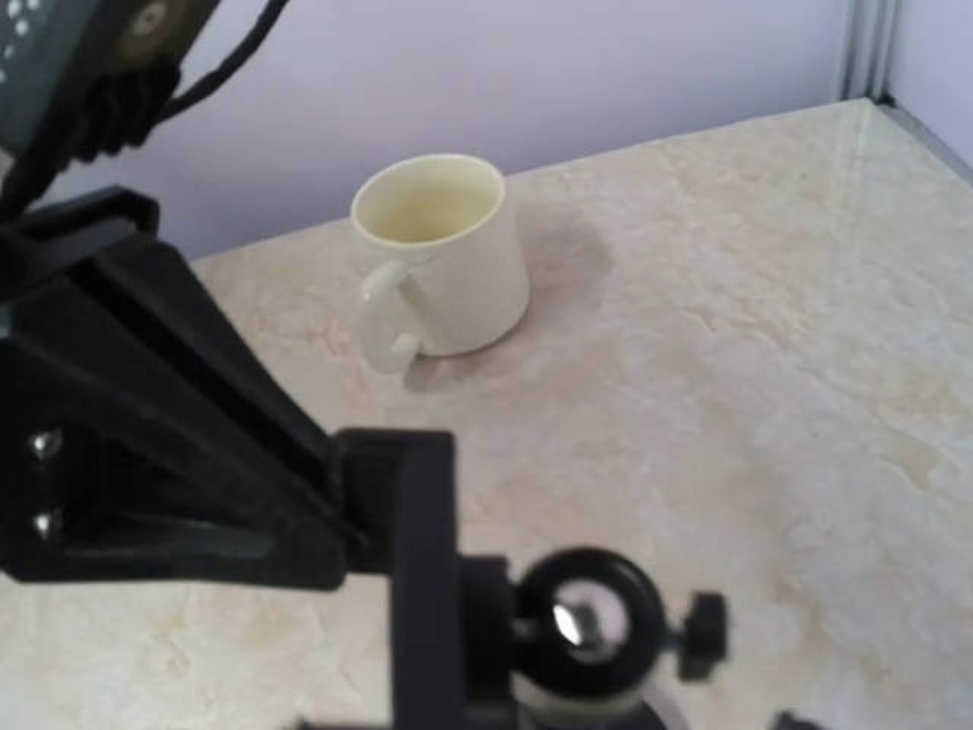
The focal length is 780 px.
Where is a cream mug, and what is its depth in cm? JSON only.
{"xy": [444, 289], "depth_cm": 43.3}
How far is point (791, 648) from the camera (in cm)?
32.0
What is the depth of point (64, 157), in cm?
12.9
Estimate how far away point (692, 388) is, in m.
0.428
